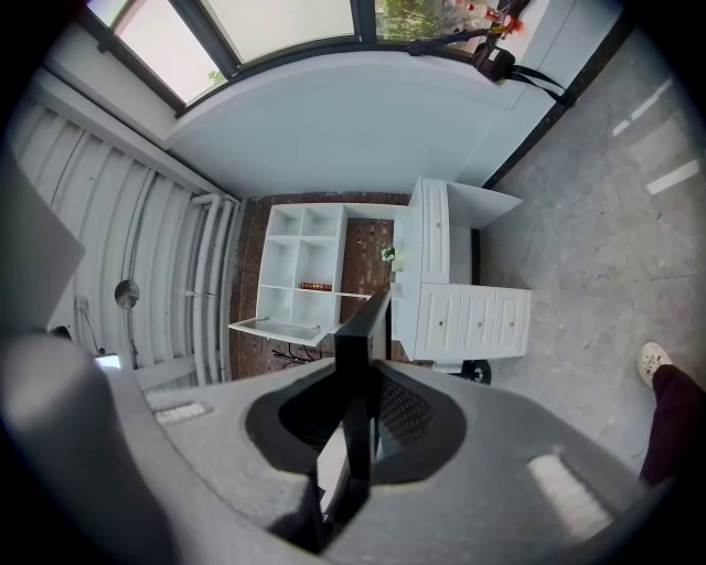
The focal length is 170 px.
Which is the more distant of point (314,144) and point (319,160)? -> Point (319,160).
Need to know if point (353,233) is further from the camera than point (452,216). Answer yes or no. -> Yes.
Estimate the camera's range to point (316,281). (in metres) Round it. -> Approx. 1.6m.
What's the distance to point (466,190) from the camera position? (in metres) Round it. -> Approx. 0.9m.
